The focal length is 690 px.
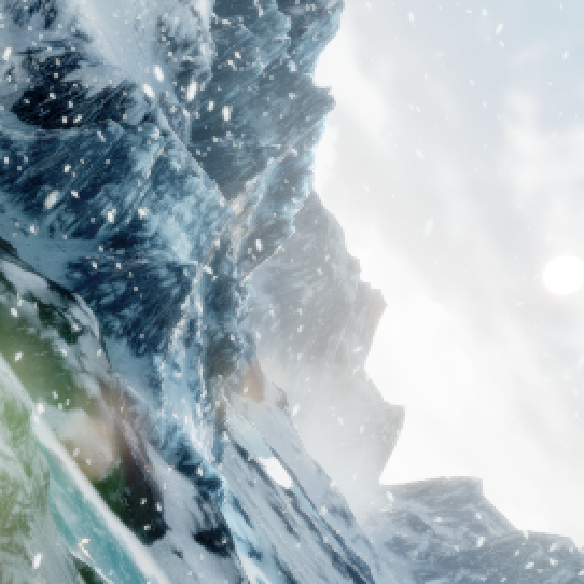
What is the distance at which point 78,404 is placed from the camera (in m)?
10.6

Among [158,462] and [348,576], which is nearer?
[158,462]

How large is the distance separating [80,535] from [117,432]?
2.41 m

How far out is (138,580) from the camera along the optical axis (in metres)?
9.25

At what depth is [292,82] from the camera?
3721cm

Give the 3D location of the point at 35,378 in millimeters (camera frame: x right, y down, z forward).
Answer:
(-4041, 1358, 10292)

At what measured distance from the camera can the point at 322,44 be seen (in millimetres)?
40586

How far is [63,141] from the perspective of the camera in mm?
16726

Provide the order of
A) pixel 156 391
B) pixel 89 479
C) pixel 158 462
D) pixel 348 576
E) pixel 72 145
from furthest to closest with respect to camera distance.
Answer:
1. pixel 348 576
2. pixel 72 145
3. pixel 156 391
4. pixel 158 462
5. pixel 89 479

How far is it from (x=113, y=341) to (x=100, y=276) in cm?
166

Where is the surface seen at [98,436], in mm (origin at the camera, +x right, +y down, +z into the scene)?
(-3102, 2309, 10438)

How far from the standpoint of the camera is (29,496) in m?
4.06

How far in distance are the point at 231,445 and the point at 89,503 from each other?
1923 cm

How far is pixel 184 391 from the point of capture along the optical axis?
17905mm

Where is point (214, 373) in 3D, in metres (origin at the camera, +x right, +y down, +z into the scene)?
(-2.38, 2.52, 20.33)

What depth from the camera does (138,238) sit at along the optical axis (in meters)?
17.8

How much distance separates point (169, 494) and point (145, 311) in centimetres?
553

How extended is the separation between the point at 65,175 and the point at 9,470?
13.8m

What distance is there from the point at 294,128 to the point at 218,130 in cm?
462

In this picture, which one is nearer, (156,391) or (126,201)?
(156,391)

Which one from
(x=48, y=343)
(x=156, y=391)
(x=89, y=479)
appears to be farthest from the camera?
(x=156, y=391)

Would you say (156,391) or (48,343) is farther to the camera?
(156,391)

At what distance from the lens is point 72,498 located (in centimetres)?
918
